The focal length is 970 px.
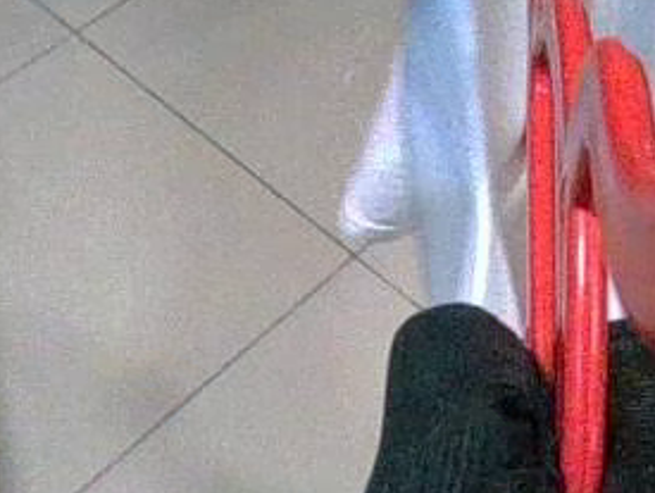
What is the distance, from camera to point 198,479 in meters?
0.919

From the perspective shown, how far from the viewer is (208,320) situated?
1.018 m

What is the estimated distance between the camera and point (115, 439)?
0.964m

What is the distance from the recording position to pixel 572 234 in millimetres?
81

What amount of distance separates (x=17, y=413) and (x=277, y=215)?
0.330 meters

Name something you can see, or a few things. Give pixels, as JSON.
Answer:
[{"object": "red hanger", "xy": [556, 153]}]

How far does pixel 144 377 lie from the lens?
0.997m

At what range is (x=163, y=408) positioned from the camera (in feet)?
3.188

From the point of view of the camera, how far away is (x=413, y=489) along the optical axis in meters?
0.066

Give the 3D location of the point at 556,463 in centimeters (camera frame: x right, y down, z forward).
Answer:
(1.7, 1.6, 6.9)

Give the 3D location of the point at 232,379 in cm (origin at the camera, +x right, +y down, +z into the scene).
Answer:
(-9.1, 13.3, 97.1)

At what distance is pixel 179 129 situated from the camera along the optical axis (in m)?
1.186
